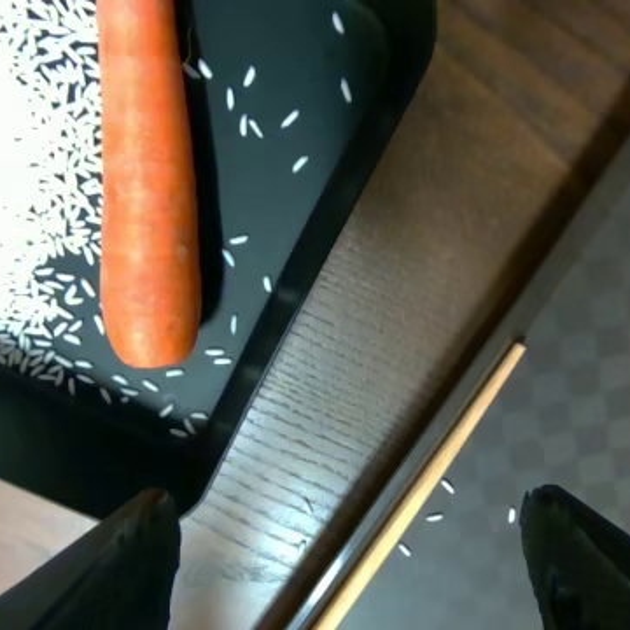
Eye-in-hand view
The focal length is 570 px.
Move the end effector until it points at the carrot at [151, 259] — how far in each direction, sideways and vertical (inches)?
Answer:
left by 2.3 in, up by 0.5 in
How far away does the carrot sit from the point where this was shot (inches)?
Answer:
approximately 6.6 in
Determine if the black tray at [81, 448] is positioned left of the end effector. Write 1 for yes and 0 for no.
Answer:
1
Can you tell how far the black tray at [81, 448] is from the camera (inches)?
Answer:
approximately 7.7 in
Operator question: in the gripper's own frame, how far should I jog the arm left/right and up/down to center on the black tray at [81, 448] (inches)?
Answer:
left by 3.6 in, down by 2.1 in
